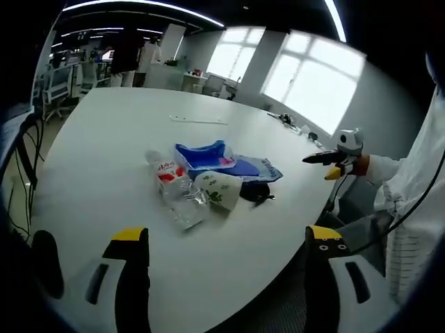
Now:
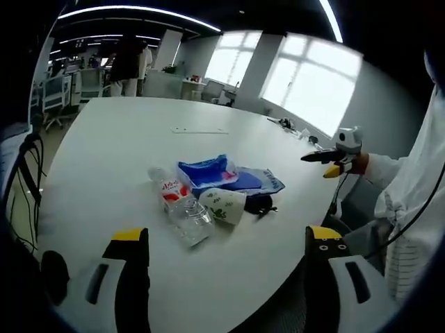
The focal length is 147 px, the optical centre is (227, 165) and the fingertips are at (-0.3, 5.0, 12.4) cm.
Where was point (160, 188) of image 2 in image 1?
[156, 169]
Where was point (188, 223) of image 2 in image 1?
[182, 205]
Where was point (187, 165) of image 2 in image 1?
[184, 147]
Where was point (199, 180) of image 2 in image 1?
[196, 163]
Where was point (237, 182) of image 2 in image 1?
[234, 167]
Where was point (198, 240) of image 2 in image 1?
[192, 223]
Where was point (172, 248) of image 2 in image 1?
[166, 230]
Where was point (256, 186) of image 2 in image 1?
[254, 174]
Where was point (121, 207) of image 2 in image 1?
[116, 189]
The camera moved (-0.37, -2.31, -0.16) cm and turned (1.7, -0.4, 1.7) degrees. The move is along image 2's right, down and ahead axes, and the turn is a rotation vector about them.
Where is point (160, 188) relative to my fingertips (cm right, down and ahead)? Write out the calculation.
Match in image 1: (156, 169)
Lens distortion: too large to triangulate
Estimated depth ≈ 23.6 cm
Right of the camera ≈ -11.7 cm
Down from the camera ≈ 4.0 cm
From the fingertips = (right, down, depth) - fingertips = (-11.7, 4.0, 23.6) - (-0.3, 5.0, 12.4) = (-11.4, -1.0, 11.2) cm
Would the fingertips close on that exact spot? no
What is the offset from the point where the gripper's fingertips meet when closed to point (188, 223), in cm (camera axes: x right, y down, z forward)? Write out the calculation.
Match in image 1: (182, 205)
Lens distortion: too large to triangulate
Estimated depth ≈ 22.1 cm
Right of the camera ≈ -6.4 cm
Down from the camera ≈ 9.4 cm
From the fingertips = (right, down, depth) - fingertips = (-6.4, 9.4, 22.1) - (-0.3, 5.0, 12.4) = (-6.1, 4.4, 9.7) cm
Would the fingertips close on that exact spot? no
